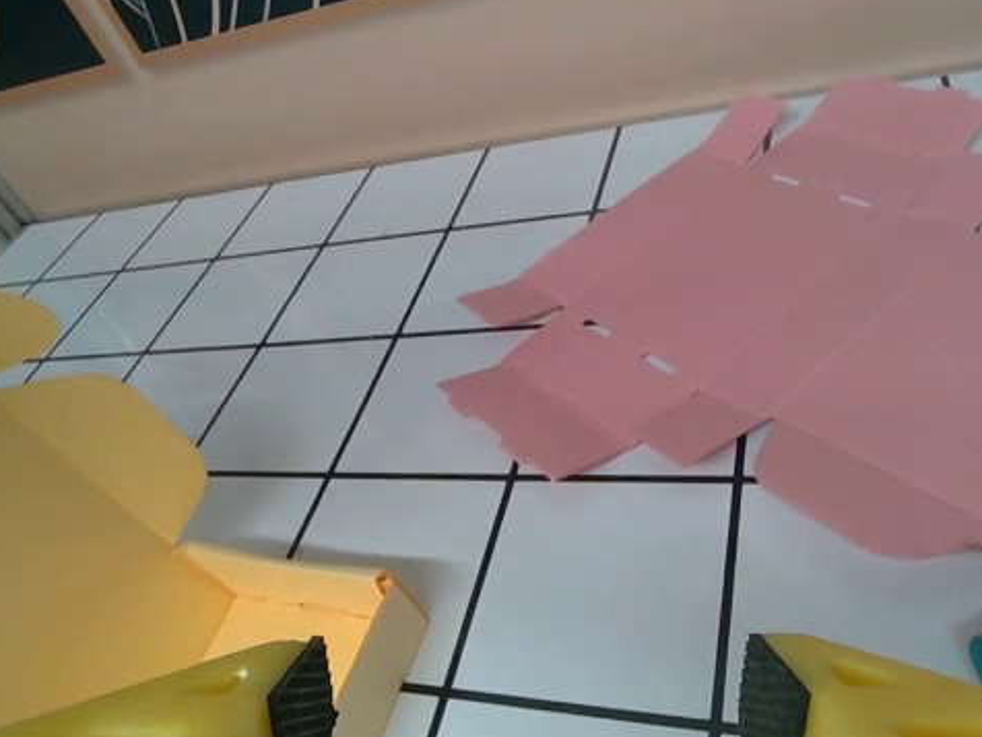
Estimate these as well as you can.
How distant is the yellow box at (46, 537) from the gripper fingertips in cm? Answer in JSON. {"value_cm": 26.2}
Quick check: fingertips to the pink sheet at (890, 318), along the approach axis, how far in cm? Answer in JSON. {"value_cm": 26.3}
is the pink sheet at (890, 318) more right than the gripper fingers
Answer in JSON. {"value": true}
